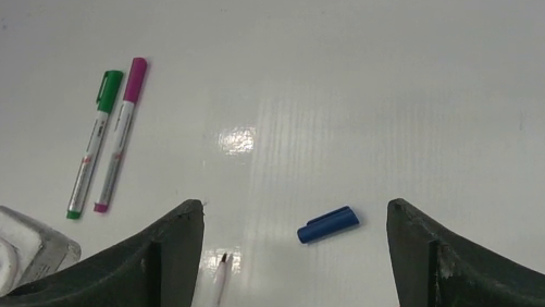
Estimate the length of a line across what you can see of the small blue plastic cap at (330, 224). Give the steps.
Actual span ~ 4.2 cm
Edge pixels: (298, 237), (356, 214)
Span in pixels = sqrt((356 - 298)**2 + (237 - 214)**2) = 62 px
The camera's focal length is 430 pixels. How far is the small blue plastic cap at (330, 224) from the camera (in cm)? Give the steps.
Distance from the camera = focal length * actual span / span in pixels = 430 * 4.2 / 62 = 29.1 cm
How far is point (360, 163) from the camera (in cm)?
28.9
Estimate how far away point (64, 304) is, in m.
0.062
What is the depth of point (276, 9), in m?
0.349
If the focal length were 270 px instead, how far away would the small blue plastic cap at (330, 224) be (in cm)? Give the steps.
Distance from the camera = focal length * actual span / span in pixels = 270 * 4.2 / 62 = 18.3 cm
